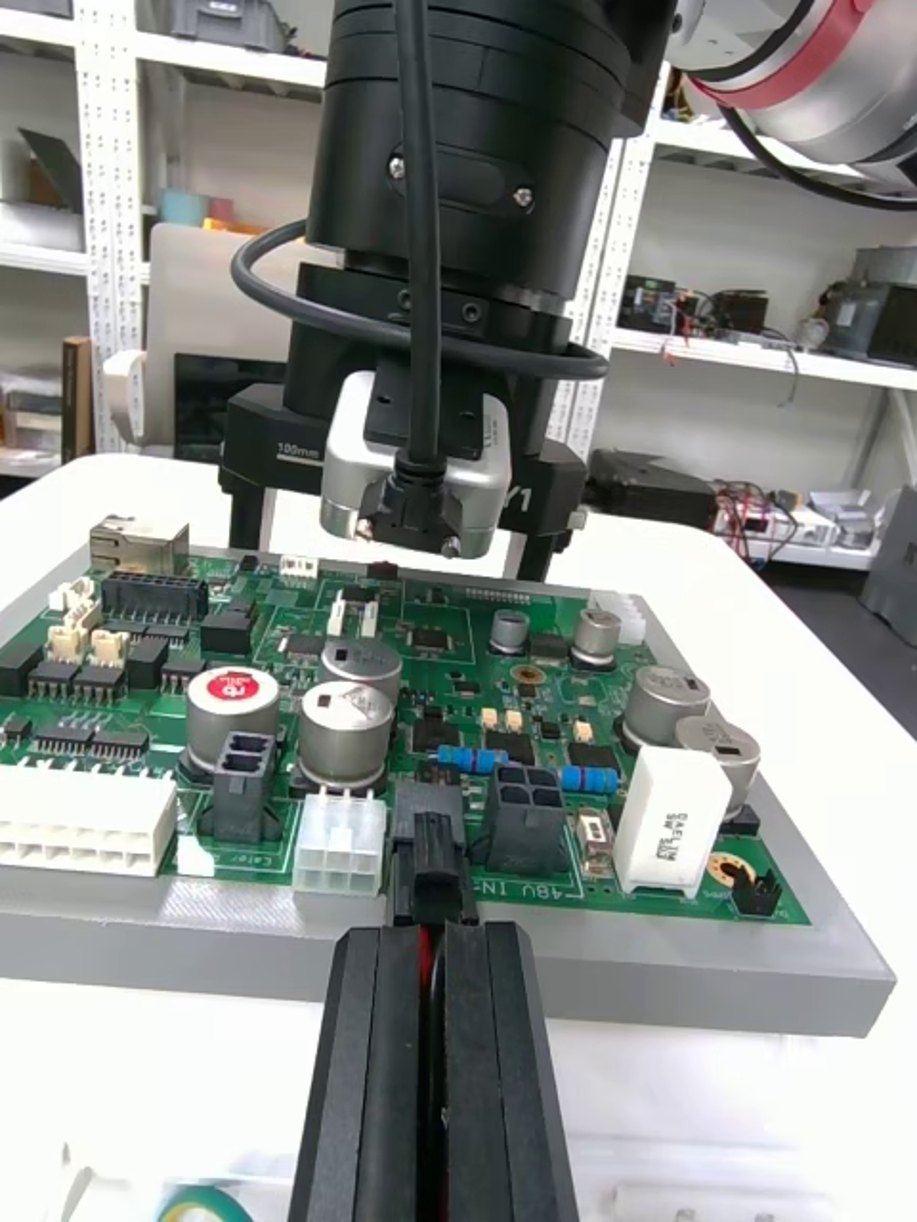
- I'm about to grab the white block seen at x=669, y=821. How wide is it? Tell me briefly.
- roughly 15mm
- I want to know how far the white block seen at x=669, y=821 is from the camera. Tell me briefly.
- Somewhere near 118mm.
- Longest side of the white block seen at x=669, y=821 — how long? Answer in a sentence.
- I'd guess 23mm.
